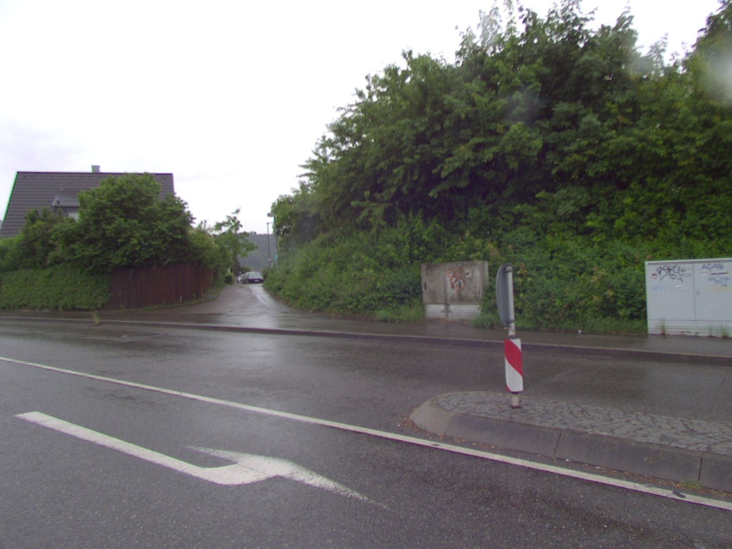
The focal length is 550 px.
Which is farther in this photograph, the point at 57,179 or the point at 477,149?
the point at 57,179

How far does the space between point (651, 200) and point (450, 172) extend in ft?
18.0

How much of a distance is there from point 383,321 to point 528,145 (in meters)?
6.23

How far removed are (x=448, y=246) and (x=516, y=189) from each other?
8.61 ft

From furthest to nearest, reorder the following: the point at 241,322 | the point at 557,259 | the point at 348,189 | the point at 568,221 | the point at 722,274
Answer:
the point at 348,189 > the point at 241,322 > the point at 568,221 > the point at 557,259 > the point at 722,274

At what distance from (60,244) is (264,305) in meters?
8.63

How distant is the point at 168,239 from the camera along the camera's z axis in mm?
21949

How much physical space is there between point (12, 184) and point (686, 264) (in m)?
40.9

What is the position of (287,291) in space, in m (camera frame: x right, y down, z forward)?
(-3.10, 0.66, 21.91)

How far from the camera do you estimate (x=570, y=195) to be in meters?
14.9

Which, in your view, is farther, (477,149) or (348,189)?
(348,189)

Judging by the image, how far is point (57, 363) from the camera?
33.3 ft

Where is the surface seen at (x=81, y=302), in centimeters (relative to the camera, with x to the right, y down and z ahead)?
(-1175, 110, 2301)

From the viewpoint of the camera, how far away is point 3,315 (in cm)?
2520

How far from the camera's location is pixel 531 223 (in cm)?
1607

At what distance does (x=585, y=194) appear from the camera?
14.7 meters

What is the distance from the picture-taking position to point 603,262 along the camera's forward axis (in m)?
13.4

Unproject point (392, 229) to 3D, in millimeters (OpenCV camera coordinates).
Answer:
(974, -1605, 20175)

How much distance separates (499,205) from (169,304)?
14.3 meters

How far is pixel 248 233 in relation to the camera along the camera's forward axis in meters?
47.2

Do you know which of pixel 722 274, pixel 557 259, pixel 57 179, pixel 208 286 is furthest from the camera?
pixel 57 179

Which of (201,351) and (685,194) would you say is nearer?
(201,351)

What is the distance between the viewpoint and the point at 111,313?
2246cm
